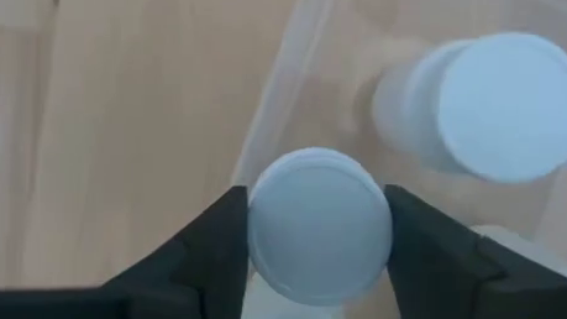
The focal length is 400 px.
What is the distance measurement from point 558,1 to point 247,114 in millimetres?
140

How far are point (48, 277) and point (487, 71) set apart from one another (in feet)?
0.667

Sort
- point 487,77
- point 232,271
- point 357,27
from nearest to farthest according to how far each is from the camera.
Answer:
point 232,271
point 487,77
point 357,27

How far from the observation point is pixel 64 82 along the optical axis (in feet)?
0.578

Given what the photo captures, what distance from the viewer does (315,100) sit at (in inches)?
6.78

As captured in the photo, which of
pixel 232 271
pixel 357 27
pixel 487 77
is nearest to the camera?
pixel 232 271

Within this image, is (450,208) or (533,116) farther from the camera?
(450,208)

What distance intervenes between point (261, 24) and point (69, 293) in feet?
0.494

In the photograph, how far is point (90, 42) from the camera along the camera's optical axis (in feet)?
0.567

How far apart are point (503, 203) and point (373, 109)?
7.3 centimetres

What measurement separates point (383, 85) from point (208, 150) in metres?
0.080

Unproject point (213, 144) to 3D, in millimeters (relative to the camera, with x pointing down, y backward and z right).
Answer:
(-7, -177, -32)

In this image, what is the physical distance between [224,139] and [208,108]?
1.5 cm

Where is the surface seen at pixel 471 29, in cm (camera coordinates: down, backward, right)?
(-5.5, -16.5, 7.9)

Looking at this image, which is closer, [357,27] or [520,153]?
[520,153]

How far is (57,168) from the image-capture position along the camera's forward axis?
0.183 m

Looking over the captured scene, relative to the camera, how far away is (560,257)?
179mm

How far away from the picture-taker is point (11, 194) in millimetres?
186

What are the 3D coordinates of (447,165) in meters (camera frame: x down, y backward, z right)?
(0.001, -0.099, 0.041)

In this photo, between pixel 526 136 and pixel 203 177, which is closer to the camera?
pixel 526 136

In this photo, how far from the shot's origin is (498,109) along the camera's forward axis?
0.087 metres

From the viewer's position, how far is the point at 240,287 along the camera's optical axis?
69mm

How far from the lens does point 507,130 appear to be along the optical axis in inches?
3.47
